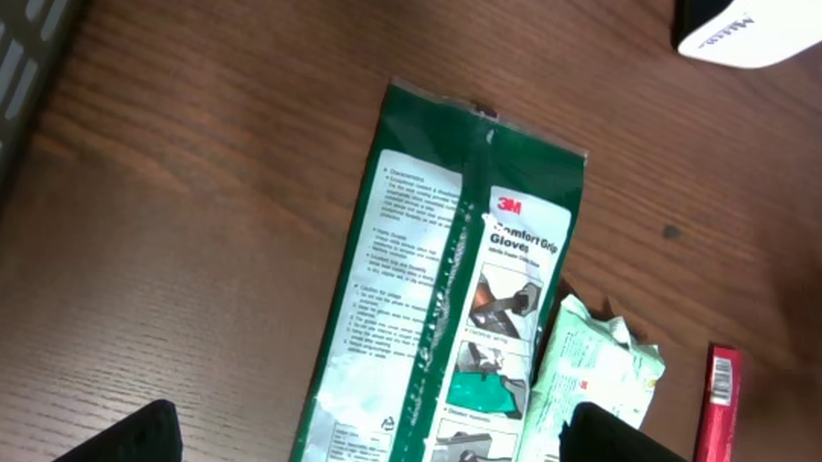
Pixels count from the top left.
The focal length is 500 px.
If the end effector travels 40 cm straight along where it's pointed, does it stop short of the red stick packet? Return a boolean.
False
Measure the sideways offset of the red stick packet from the jaws. Measure in centimeters.
Right 25.7 cm
